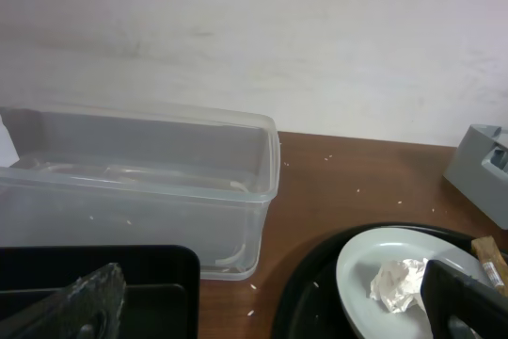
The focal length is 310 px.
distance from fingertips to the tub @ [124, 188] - 18.2 centimeters
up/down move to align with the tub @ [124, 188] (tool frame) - down by 4.4 centimeters
